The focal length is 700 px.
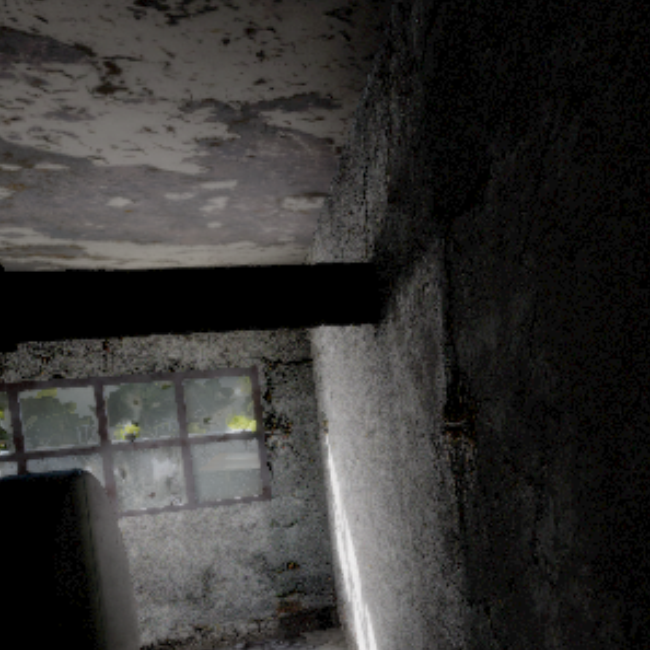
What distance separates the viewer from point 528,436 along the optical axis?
3.31 meters

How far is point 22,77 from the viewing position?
6.61m

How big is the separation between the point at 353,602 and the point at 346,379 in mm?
3796

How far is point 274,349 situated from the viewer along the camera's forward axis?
13.6 m

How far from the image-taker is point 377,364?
712 cm

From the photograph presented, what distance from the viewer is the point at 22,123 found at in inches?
293

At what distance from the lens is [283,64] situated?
6416 millimetres

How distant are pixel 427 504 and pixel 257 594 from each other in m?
8.54

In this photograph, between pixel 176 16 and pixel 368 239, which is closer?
pixel 176 16

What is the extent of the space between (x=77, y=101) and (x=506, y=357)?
197 inches

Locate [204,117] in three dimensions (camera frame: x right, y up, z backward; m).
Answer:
(-1.05, 1.86, -7.38)

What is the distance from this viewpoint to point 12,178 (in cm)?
884

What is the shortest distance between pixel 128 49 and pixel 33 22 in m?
0.63

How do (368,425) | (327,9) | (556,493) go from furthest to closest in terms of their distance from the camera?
(368,425)
(327,9)
(556,493)

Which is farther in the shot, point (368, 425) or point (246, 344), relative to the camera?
point (246, 344)

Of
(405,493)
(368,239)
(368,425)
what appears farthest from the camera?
(368,425)

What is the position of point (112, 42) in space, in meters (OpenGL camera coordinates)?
(-1.49, 2.01, -6.08)

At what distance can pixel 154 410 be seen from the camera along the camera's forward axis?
4743 cm

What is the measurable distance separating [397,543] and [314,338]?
6477mm

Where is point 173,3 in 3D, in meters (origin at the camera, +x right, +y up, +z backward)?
(-0.96, 2.13, -5.58)

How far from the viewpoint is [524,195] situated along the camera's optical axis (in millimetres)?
3278

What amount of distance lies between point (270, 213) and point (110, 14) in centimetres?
486

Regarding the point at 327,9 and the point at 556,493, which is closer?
the point at 556,493
